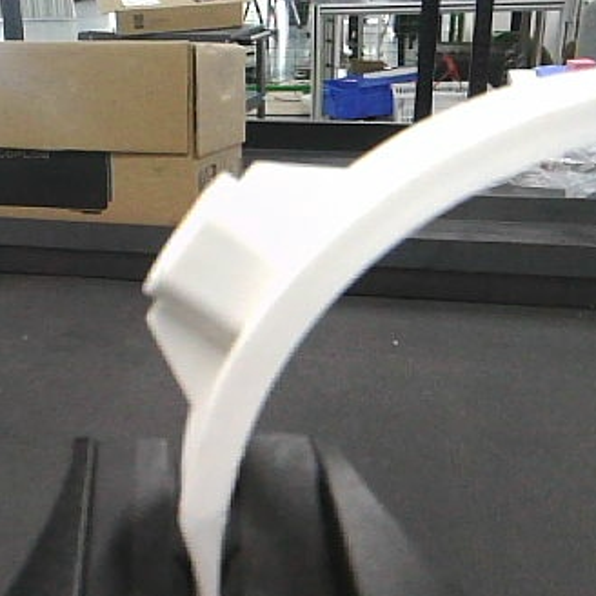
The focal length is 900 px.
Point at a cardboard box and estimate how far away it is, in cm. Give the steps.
Location: (48, 126)
Edges: (42, 215), (46, 42)
Span in pixels = √((46 − 42)² + (215 − 42)²) = 173 px
True span ≈ 20.8 cm
Distance = focal length × true span ÷ span in pixels = 900 × 20.8 ÷ 173 = 108.2 cm
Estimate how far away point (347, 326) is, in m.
0.959
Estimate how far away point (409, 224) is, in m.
0.089
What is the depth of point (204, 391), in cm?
9.3
